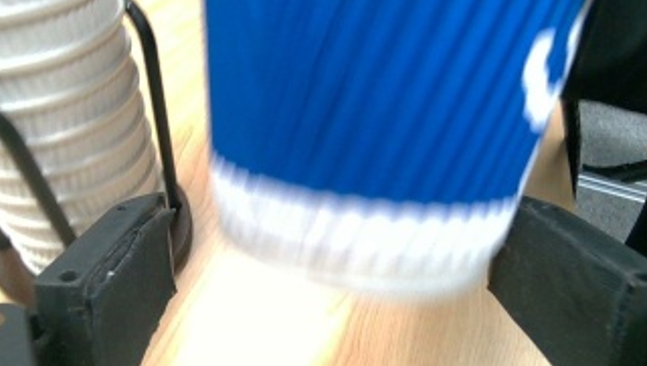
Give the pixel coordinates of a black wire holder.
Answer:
(160, 112)

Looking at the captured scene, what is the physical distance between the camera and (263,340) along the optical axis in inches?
8.30

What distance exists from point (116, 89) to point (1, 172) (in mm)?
52

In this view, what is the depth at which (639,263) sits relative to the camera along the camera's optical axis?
0.07 meters

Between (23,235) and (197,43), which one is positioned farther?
(197,43)

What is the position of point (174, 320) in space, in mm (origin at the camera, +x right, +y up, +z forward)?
(-75, -69, 212)

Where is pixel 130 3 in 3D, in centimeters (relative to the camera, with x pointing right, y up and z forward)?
(-7.6, 7.1, 16.8)

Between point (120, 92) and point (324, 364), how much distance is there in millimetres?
151

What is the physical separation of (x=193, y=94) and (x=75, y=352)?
0.31m

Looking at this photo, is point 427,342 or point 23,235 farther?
point 427,342

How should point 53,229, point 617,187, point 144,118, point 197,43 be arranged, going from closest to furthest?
point 53,229, point 144,118, point 197,43, point 617,187

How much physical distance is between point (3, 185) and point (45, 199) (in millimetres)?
21

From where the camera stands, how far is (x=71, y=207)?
0.17 m

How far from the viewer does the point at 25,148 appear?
0.14 metres

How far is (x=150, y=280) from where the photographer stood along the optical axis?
83 mm

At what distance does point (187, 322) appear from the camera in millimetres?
213

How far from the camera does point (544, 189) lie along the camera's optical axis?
1.021 ft

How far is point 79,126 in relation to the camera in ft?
0.50
